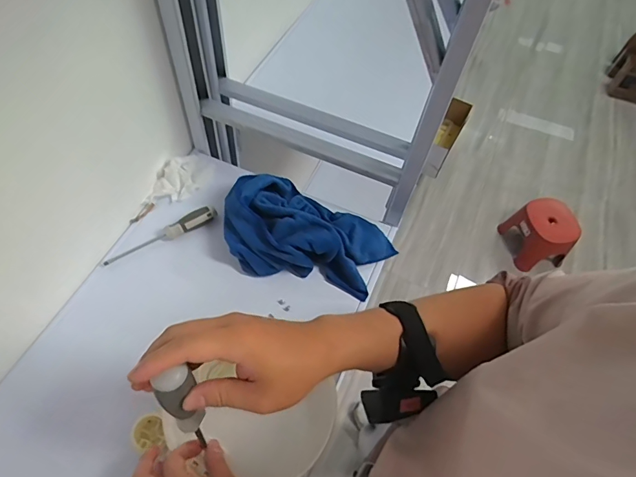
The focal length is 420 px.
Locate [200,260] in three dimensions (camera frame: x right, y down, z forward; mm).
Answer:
(-186, 34, 661)

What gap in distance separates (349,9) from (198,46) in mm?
241

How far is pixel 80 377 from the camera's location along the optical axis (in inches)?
22.55

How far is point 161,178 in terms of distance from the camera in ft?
2.358

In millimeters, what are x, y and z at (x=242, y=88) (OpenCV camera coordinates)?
(-136, -267, 745)

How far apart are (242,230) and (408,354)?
34.2cm

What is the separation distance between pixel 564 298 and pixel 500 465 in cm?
16.5

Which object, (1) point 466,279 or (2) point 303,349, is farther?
(1) point 466,279

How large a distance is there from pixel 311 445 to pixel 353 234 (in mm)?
306

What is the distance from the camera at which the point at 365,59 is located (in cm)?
61.5

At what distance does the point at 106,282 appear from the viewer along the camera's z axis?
63.5cm

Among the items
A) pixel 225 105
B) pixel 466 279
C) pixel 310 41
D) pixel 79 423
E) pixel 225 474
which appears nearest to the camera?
pixel 225 474

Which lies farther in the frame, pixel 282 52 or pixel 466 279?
pixel 466 279

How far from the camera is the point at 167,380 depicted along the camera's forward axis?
1.009 feet

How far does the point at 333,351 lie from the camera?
1.133 ft

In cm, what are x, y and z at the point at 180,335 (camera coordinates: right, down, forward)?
(-10.4, 7.3, 31.2)

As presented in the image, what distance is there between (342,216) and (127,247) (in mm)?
351

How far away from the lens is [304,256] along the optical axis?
0.626 m

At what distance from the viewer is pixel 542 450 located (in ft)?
0.754

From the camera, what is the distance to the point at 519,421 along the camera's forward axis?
0.255m

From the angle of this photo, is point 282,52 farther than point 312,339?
Yes

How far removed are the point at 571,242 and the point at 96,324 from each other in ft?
5.777

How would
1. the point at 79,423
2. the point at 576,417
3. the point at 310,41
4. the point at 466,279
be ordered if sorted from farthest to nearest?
1. the point at 466,279
2. the point at 310,41
3. the point at 79,423
4. the point at 576,417
